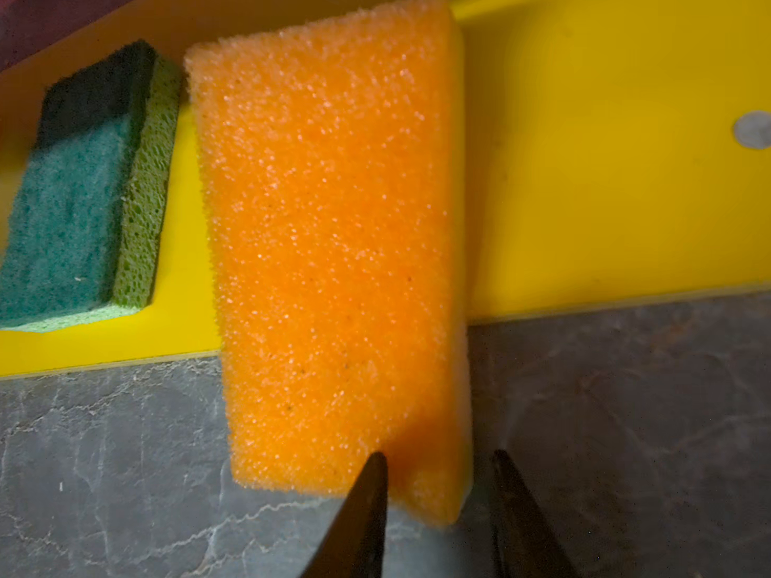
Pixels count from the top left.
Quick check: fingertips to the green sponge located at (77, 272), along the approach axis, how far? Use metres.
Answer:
Approximately 0.058m.
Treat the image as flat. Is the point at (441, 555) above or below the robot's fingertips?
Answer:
In the image, the point at (441, 555) is below the robot's fingertips.
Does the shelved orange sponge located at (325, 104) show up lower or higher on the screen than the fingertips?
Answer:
The shelved orange sponge located at (325, 104) is higher in the photo.
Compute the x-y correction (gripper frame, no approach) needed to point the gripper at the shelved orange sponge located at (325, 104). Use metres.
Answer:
In the gripper's frame, pointing the fingers straight at the shelved orange sponge located at (325, 104) calls for a shift of 0.028m left and 0.082m up.
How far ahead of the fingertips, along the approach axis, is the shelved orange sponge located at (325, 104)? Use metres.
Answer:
About 0.046m, forward only.
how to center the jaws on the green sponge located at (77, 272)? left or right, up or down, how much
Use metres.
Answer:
Move 0.132m left and 0.028m up to align with the green sponge located at (77, 272).
